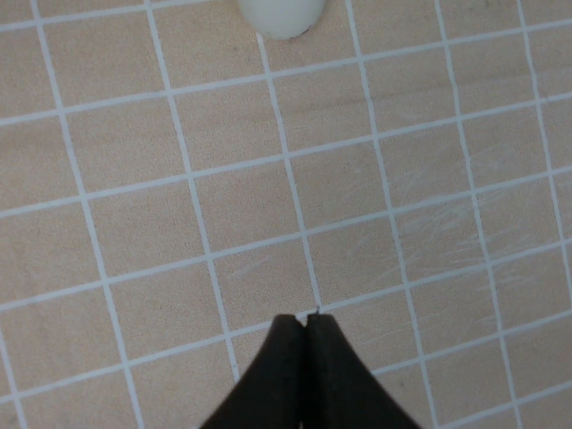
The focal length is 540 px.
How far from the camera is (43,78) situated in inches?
9.33

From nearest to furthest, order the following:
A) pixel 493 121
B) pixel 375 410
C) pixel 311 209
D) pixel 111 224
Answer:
pixel 375 410, pixel 111 224, pixel 311 209, pixel 493 121

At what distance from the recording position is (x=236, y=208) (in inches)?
10.09

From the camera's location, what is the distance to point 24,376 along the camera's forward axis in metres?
0.238

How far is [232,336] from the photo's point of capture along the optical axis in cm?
25.7

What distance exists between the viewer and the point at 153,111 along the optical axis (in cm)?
24.7

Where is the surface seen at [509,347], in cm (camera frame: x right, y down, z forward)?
(12.1, 7.2, 29.0)

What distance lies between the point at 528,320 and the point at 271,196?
158mm

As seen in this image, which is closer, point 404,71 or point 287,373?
point 287,373

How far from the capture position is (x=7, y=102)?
23.4cm

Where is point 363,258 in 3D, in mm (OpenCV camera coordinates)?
(39, 23, 271)

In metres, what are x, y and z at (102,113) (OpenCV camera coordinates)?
(-0.082, -0.045, 0.242)

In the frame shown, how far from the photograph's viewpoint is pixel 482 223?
0.935 feet

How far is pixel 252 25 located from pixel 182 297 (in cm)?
12.7

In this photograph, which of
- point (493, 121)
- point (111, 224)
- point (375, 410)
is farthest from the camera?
point (493, 121)

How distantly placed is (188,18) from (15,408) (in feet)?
0.624

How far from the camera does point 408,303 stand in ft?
0.908

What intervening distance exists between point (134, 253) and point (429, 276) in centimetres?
14.8

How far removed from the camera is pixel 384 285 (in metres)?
0.274

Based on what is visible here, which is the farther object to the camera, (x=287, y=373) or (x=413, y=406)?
(x=413, y=406)

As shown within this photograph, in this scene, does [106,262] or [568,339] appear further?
[568,339]

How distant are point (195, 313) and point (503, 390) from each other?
6.75 inches

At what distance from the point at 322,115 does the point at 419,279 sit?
0.098 meters
